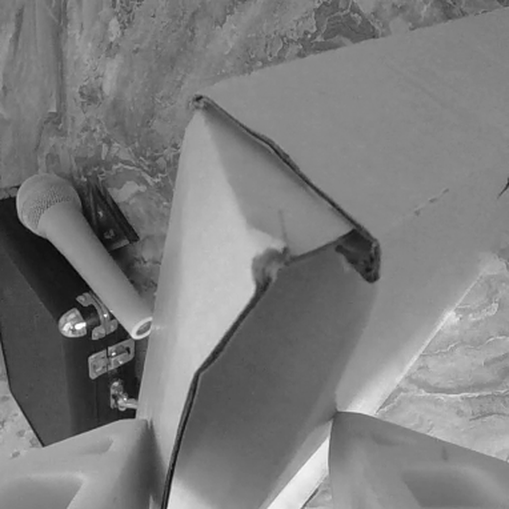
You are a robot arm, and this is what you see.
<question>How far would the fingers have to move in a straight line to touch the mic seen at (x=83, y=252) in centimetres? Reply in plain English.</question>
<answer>Measured at the fingertips, my distance to the mic seen at (x=83, y=252) is 33.4 cm.</answer>
